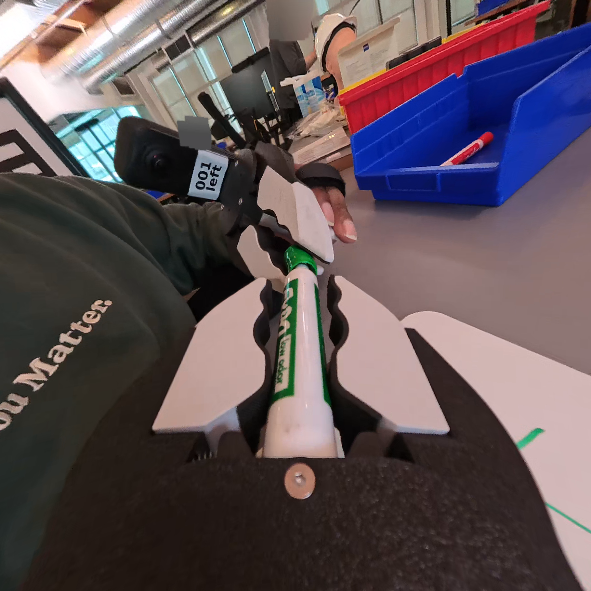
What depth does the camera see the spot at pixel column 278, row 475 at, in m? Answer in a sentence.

The spot at pixel column 278, row 475 lies at roughly 0.050 m from the camera.

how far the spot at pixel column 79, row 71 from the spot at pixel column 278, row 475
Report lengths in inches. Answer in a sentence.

From the spot at pixel column 79, row 71 to the spot at pixel column 278, row 475 it is 260.3 in.

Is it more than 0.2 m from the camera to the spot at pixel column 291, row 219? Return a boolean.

false

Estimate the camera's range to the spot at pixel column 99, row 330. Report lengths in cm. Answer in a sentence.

Looking through the camera, the spot at pixel column 99, row 330 is about 21.3 cm away.

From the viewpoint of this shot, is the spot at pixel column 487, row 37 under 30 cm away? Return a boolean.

false

